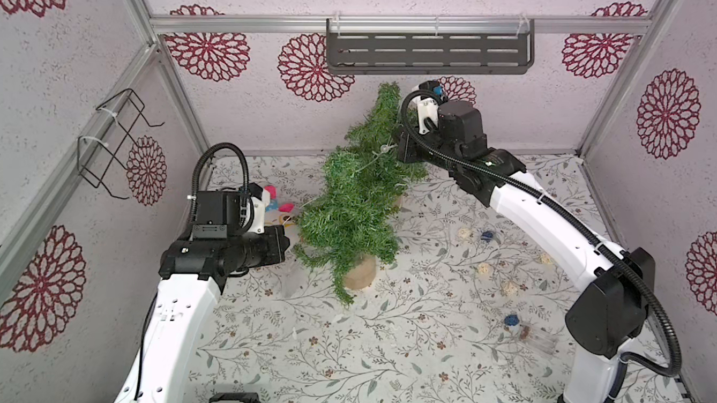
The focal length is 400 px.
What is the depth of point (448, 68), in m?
0.951
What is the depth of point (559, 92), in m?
1.128
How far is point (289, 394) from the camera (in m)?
0.808
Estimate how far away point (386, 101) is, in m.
0.832
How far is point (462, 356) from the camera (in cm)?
85.9
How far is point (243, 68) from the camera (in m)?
1.052
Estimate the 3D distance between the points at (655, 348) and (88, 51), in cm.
131.9
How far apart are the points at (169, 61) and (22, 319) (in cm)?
65.4
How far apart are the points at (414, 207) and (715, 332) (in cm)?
70.0
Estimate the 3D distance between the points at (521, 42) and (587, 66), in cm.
24.5
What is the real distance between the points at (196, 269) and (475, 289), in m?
0.649
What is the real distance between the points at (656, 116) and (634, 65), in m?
0.149
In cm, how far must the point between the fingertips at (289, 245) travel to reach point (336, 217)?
11.8
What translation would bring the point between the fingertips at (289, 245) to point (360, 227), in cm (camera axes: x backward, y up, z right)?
5.6, 4.0, 14.3
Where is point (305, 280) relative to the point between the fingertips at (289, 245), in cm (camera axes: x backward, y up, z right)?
-17.9, -11.0, -0.2
